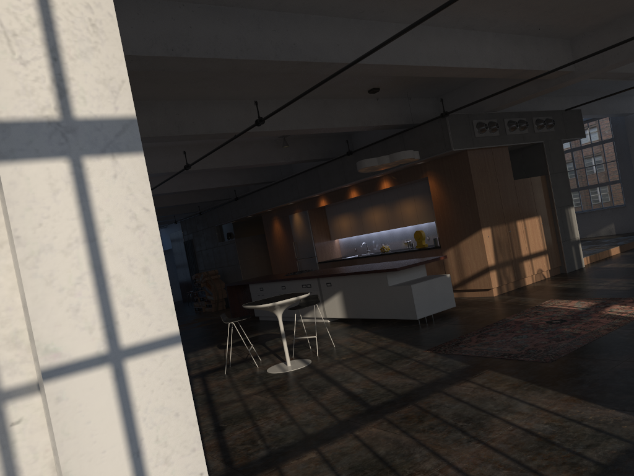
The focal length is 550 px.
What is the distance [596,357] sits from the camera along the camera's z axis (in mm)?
5306

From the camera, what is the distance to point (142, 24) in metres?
4.73

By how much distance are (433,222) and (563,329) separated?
5.61 meters

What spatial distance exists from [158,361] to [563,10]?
24.2ft

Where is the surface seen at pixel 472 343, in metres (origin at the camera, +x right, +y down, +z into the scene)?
(1.64, 1.16, 6.82)

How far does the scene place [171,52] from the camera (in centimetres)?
485

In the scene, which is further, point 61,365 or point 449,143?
point 449,143

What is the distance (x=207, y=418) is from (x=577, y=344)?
4019 mm

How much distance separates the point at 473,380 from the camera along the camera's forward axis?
5328mm

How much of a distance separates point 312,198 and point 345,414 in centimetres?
953

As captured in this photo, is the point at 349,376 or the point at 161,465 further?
the point at 349,376

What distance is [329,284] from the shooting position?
410 inches

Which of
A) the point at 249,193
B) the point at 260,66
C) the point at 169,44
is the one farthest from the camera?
the point at 249,193

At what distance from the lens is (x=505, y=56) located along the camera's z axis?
7642mm

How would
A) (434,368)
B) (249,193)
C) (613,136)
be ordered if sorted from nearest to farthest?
1. (434,368)
2. (249,193)
3. (613,136)

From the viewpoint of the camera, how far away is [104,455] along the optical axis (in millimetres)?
1608

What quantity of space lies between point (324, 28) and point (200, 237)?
14.4 metres

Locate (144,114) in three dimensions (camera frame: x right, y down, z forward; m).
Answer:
(-2.70, -1.86, 7.56)

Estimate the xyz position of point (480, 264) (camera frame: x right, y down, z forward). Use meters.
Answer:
(2.58, 0.27, 10.08)

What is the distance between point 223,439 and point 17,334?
372 centimetres

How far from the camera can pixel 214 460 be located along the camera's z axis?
14.9 ft

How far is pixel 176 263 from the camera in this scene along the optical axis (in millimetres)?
24698

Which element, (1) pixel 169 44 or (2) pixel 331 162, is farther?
(2) pixel 331 162
